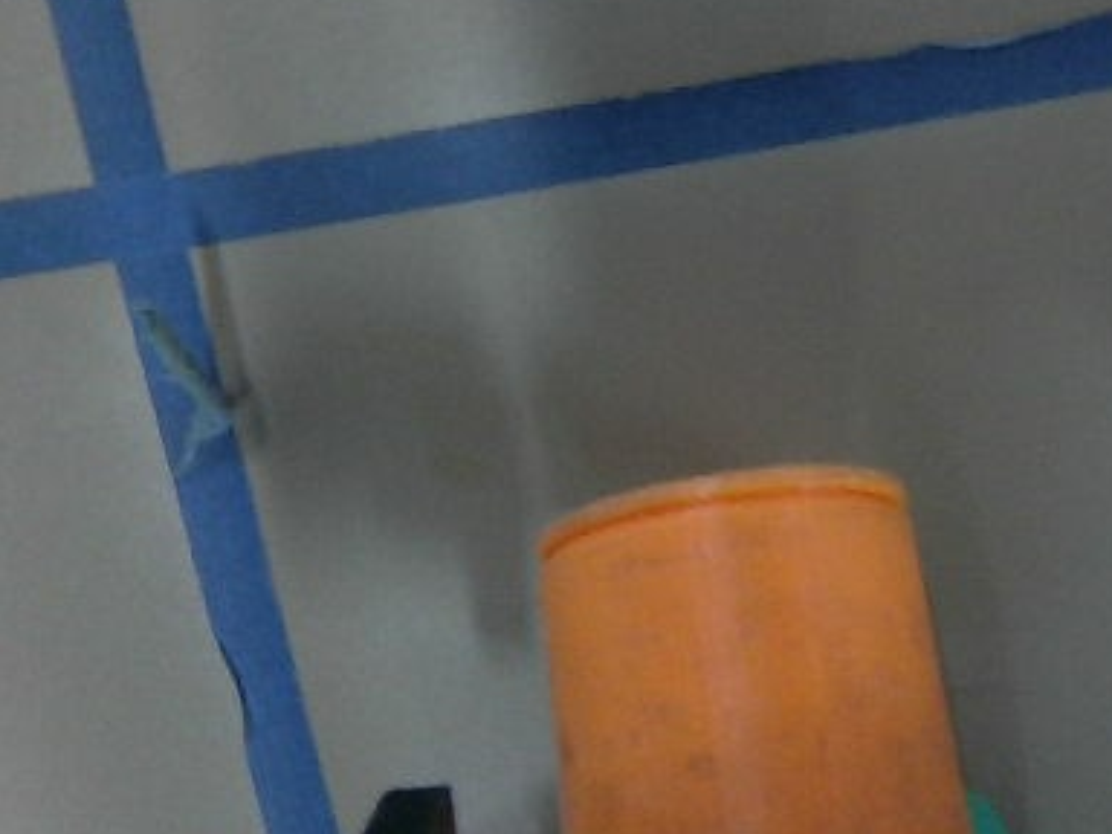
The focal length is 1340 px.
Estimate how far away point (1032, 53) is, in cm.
17.5
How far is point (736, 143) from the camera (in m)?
0.177
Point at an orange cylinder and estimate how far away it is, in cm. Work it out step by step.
Location: (765, 803)
Endpoints: (562, 781), (951, 737)
Span in the image = √((951 - 562)² + (781 - 737)²) = 391 px
True span ≈ 4.3 cm
Depth = focal length × true span / span in the image = 1340 × 4.3 / 391 = 14.7 cm
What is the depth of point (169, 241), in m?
0.178
